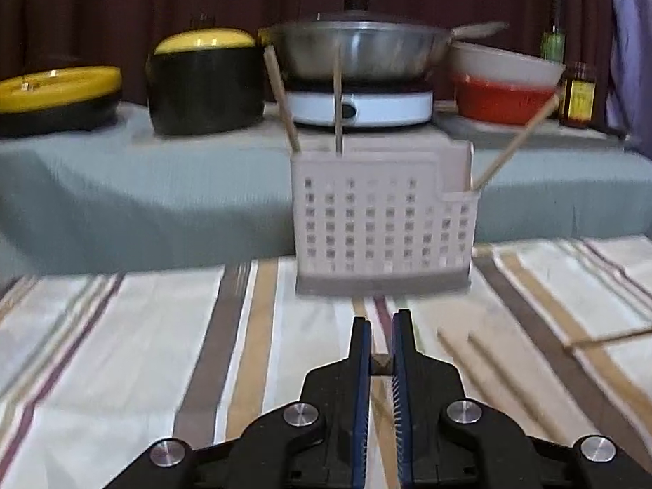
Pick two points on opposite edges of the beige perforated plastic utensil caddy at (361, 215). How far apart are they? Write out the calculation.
Real span ≈ 17.9 cm
Edge pixels: (294, 218), (476, 211)
Apparent span = √((476 - 294)² + (218 - 211)²) = 182 px
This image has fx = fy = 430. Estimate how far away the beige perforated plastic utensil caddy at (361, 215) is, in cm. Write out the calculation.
Distance = focal length × real span / apparent span = 430 × 17.9 / 182 = 42.3 cm
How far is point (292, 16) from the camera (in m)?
0.949
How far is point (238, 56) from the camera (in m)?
0.624
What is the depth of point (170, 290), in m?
0.426
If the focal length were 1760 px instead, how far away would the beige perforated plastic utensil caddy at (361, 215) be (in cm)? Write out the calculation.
Distance = focal length × real span / apparent span = 1760 × 17.9 / 182 = 173.1 cm
